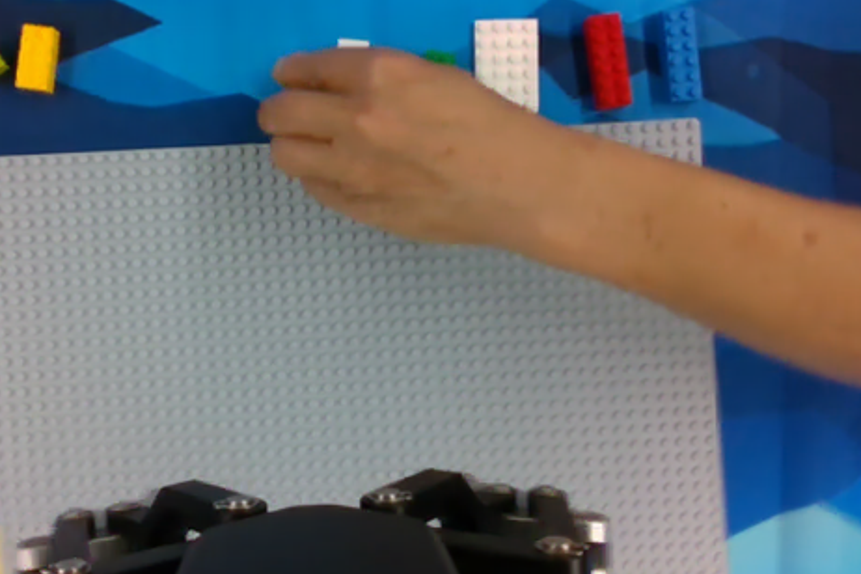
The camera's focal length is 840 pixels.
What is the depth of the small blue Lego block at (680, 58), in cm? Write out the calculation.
Real size: about 4.8 cm
Edge pixels: (676, 10), (685, 101)
Apparent size = sqrt((685 - 676)^2 + (101 - 10)^2) = 91 px
Depth = focal length * real size / apparent size = 840 * 4.8 / 91 = 44.3 cm
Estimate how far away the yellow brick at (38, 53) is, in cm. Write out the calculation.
Real size: about 3.2 cm
Edge pixels: (34, 89), (42, 26)
Apparent size = sqrt((42 - 34)^2 + (89 - 26)^2) = 64 px
Depth = focal length * real size / apparent size = 840 * 3.2 / 64 = 42.0 cm
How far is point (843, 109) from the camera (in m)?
0.450
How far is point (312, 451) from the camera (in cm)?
44.3
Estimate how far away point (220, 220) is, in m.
0.443
